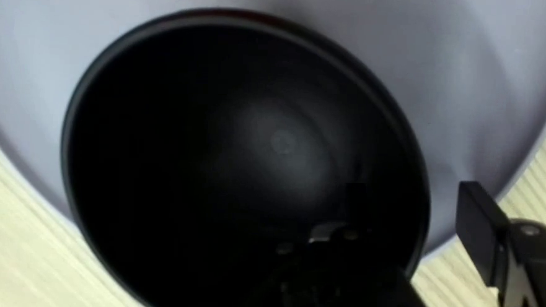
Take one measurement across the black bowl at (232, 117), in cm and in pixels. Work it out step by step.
Physical size ~ 11.4 cm
Opposite edges: (66, 191), (406, 121)
Size in the image = sqrt((406 - 66)**2 + (191 - 121)**2) = 347 px
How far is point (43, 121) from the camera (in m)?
0.220
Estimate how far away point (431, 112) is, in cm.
18.5
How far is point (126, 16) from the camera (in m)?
0.197
